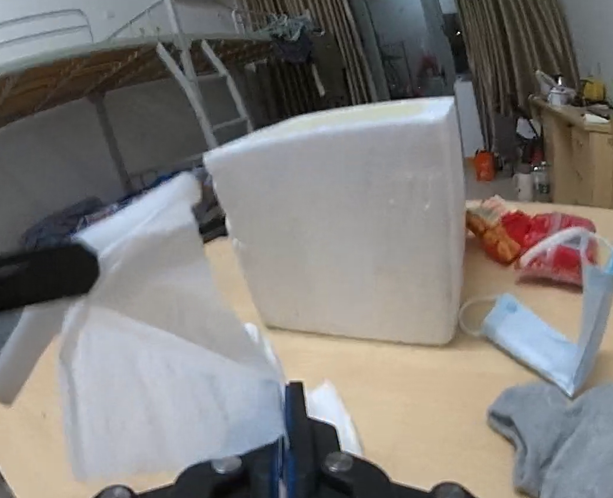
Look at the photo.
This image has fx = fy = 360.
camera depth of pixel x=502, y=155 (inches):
107.3
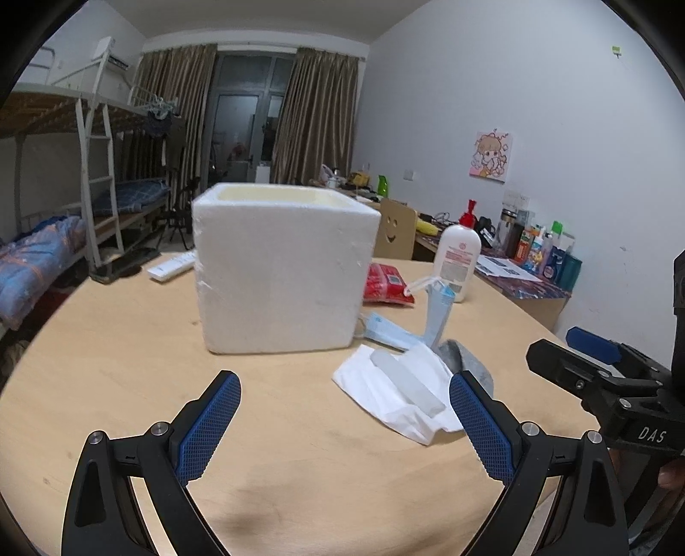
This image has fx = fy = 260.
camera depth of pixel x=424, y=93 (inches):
65.6
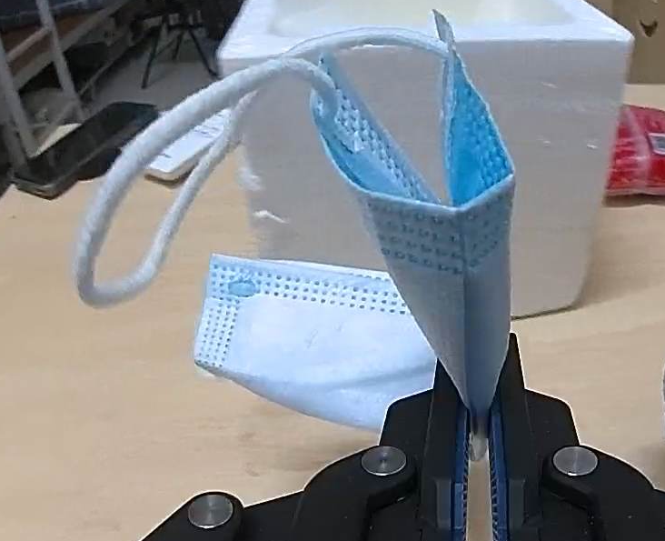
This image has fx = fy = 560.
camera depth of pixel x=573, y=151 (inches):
8.9
